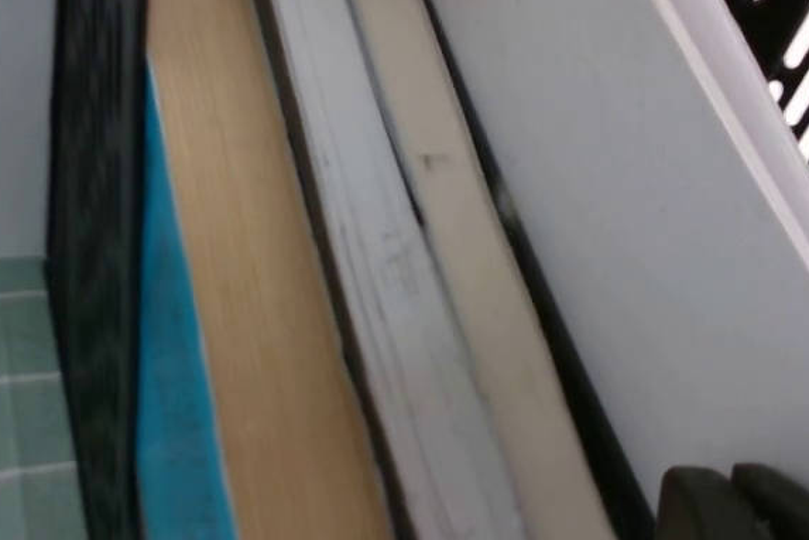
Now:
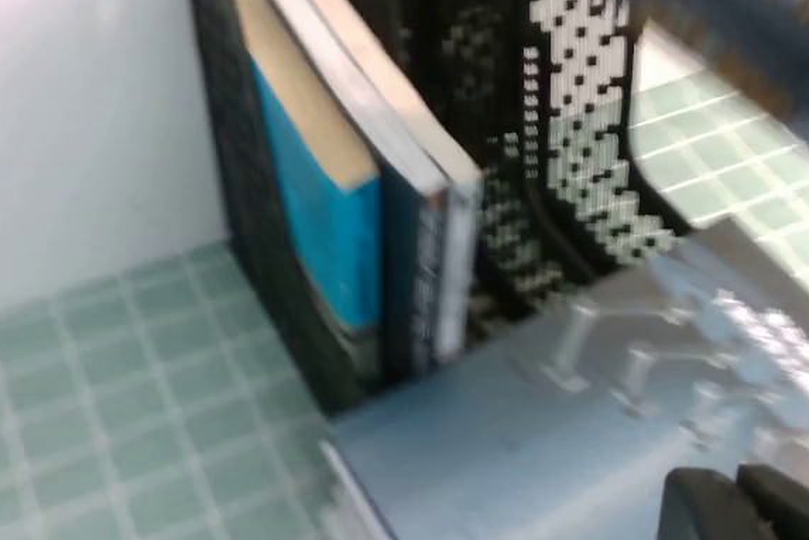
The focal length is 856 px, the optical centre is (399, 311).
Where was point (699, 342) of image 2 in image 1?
out of view
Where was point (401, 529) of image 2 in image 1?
out of view
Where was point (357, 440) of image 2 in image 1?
out of view
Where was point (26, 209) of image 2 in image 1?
out of view
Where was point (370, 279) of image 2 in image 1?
out of view
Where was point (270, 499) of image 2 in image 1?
out of view
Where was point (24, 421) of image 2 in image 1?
out of view
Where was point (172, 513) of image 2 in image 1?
out of view
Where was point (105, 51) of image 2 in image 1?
out of view
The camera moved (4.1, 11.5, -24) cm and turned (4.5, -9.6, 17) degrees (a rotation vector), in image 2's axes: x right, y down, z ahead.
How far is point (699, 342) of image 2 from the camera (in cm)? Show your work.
In image 1: out of view, so can't triangulate
Depth by eye ≈ 49.3 cm
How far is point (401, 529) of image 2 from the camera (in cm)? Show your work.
In image 1: out of view, so can't triangulate
Depth by eye ≈ 41.4 cm
